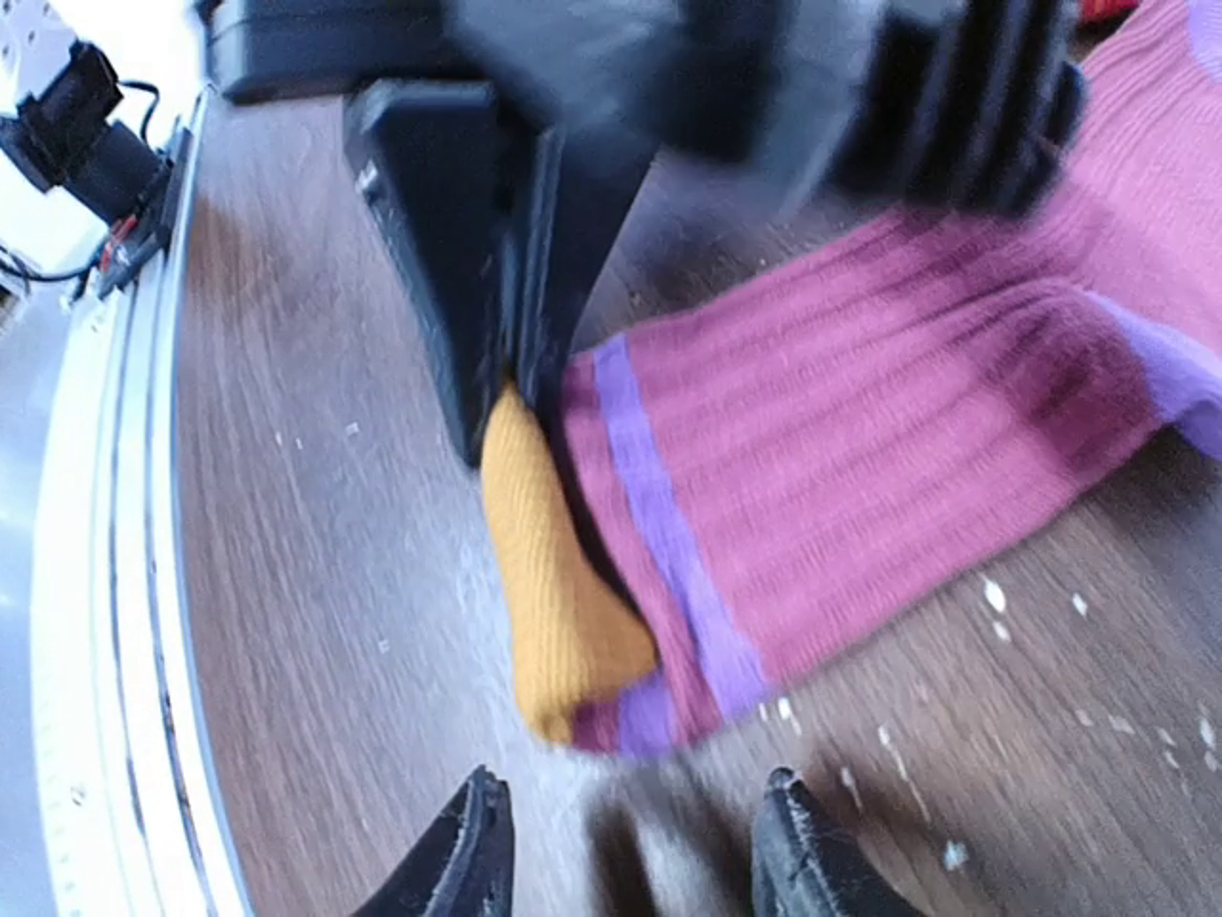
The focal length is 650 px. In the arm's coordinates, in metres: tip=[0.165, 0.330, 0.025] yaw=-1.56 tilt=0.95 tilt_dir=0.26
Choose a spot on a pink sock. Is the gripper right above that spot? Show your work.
Pink sock: at (808, 447)
Spot straight below the gripper: (659, 798)
Offset right in the image ≈ 0.034 m
Offset up in the image ≈ 0.062 m
Image right, in the arm's axes = (cos(yaw), sin(yaw)) = (cos(-1.56), sin(-1.56)) = (0.011, -1.000)
Image up, in the arm's axes = (-sin(yaw), cos(yaw)) = (1.000, 0.011)
Move = offset right · image right + offset up · image up = 0.034 · (0.011, -1.000) + 0.062 · (1.000, 0.011) = (0.062, -0.033) m
New position = tip + move = (0.165, 0.330) + (0.062, -0.033) = (0.227, 0.297) m
Length of the move = √(0.062² + (-0.033)²) = 0.070 m
Lined up (within 0.02 m)? 0.070 ≥ 0.02, so no
